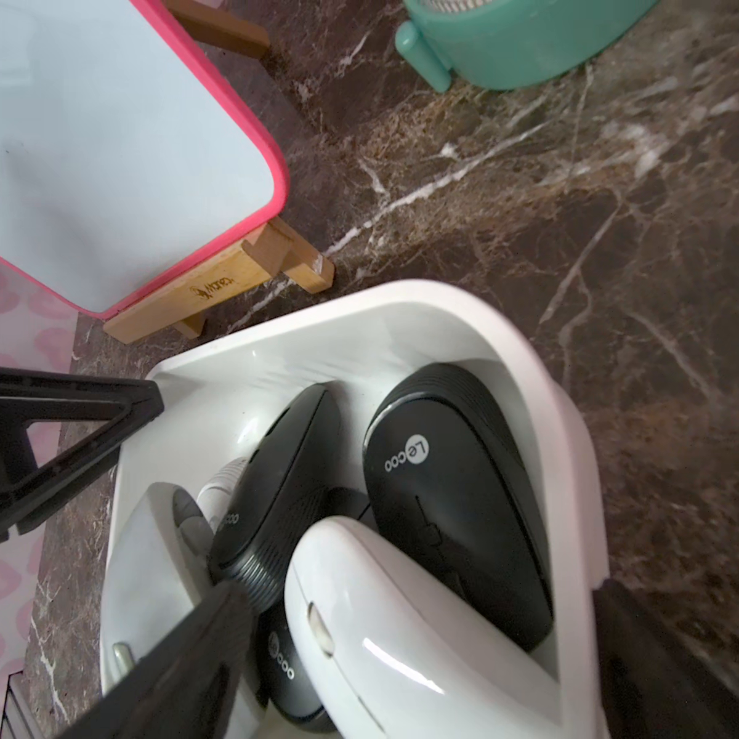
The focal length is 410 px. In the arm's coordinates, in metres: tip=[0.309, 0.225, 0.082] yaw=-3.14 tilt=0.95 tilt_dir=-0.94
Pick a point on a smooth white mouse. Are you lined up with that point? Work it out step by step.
Smooth white mouse: at (413, 668)
Spot straight below the gripper: (499, 578)
Gap right in the image: about -0.013 m
Gap up in the image: about -0.019 m
Image right, in the arm's axes = (cos(yaw), sin(yaw)) = (cos(-3.14), sin(-3.14)) = (-1.000, -0.002)
Image up, in the arm's axes = (-sin(yaw), cos(yaw)) = (0.002, -1.000)
Move = gap right * image right + gap up * image up = -0.013 * (-1.000, -0.002) + (-0.019) * (0.002, -1.000) = (0.013, 0.019) m
Goal = tip + move = (0.309, 0.225) + (0.013, 0.019) = (0.322, 0.244) m
Distance to move = sqrt(0.013^2 + 0.019^2) = 0.023 m
Lined up (within 0.02 m)? 0.023 >= 0.02, so no
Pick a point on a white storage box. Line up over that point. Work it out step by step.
White storage box: at (356, 342)
Spot straight below the gripper: (499, 578)
Gap right in the image: about -0.042 m
Gap up in the image: about 0.073 m
Image right, in the arm's axes = (cos(yaw), sin(yaw)) = (cos(-3.14), sin(-3.14)) = (-1.000, -0.002)
Image up, in the arm's axes = (-sin(yaw), cos(yaw)) = (0.002, -1.000)
Move = gap right * image right + gap up * image up = -0.042 * (-1.000, -0.002) + 0.073 * (0.002, -1.000) = (0.042, -0.073) m
Goal = tip + move = (0.309, 0.225) + (0.042, -0.073) = (0.351, 0.152) m
Distance to move = sqrt(0.042^2 + (-0.073)^2) = 0.084 m
Lined up already (within 0.02 m)? 0.084 >= 0.02, so no
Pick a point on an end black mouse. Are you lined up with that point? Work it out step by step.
End black mouse: at (278, 499)
Spot straight below the gripper: (499, 578)
Gap right in the image: about -0.082 m
Gap up in the image: about 0.020 m
Image right, in the arm's axes = (cos(yaw), sin(yaw)) = (cos(-3.14), sin(-3.14)) = (-1.000, -0.002)
Image up, in the arm's axes = (-sin(yaw), cos(yaw)) = (0.002, -1.000)
Move = gap right * image right + gap up * image up = -0.082 * (-1.000, -0.002) + 0.020 * (0.002, -1.000) = (0.082, -0.020) m
Goal = tip + move = (0.309, 0.225) + (0.082, -0.020) = (0.391, 0.205) m
Distance to move = sqrt(0.082^2 + (-0.020)^2) = 0.084 m
Lined up (within 0.02 m)? 0.084 >= 0.02, so no
